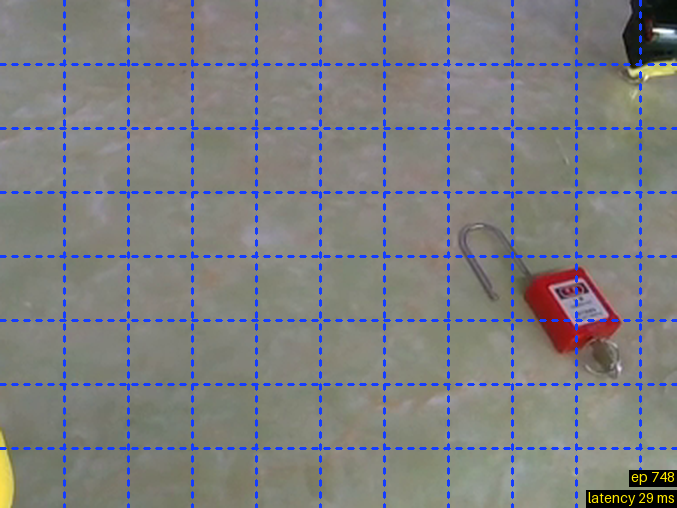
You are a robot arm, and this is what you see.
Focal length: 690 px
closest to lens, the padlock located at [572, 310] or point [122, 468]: point [122, 468]
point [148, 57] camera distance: 520 mm
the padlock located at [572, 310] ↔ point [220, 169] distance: 243 mm
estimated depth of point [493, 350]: 418 mm
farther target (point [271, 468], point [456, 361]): point [456, 361]
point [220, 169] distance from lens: 464 mm
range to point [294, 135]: 498 mm
